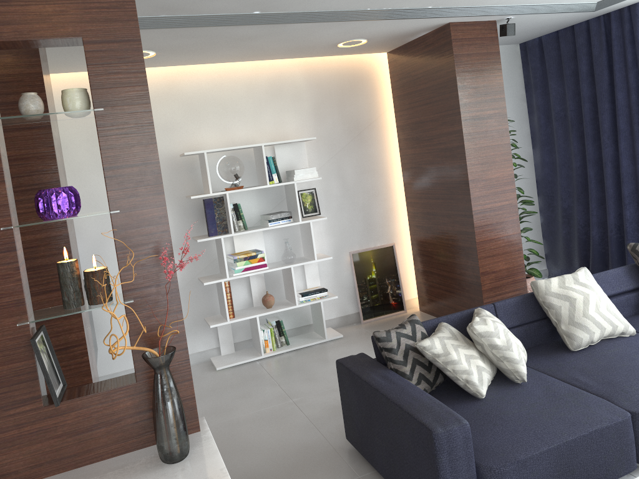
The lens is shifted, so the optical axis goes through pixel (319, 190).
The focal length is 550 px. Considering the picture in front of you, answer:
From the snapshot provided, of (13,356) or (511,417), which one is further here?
(511,417)

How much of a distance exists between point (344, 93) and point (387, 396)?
334 cm

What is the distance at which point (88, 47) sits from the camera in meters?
1.74

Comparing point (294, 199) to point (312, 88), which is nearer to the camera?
point (294, 199)

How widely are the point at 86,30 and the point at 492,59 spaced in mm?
3545

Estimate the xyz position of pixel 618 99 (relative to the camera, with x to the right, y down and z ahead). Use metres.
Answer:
(2.64, -0.80, 4.86)

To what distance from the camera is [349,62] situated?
531 centimetres

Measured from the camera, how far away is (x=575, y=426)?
2.42 meters

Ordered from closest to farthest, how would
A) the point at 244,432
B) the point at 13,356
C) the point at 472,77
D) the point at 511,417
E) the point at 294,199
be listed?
the point at 13,356 → the point at 511,417 → the point at 244,432 → the point at 472,77 → the point at 294,199

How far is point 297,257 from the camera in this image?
5095mm

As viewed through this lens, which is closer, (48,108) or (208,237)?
(48,108)

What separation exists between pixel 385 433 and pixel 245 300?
2.55 m

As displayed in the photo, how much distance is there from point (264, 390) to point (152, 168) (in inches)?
107

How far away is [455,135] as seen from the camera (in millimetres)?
4496

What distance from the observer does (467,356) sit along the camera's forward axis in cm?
287

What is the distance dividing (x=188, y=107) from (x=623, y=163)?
3.87 meters

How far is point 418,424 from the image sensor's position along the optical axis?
2274 mm

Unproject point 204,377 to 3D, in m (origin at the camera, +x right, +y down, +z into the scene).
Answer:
(-0.93, 1.51, 4.45)

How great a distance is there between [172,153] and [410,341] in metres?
2.73

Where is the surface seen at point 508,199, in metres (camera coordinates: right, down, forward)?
(1.57, 0.08, 4.56)

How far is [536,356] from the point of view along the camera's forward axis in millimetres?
3232

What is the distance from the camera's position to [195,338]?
4.79 meters

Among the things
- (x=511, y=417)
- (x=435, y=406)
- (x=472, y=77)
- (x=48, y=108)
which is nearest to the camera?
(x=435, y=406)
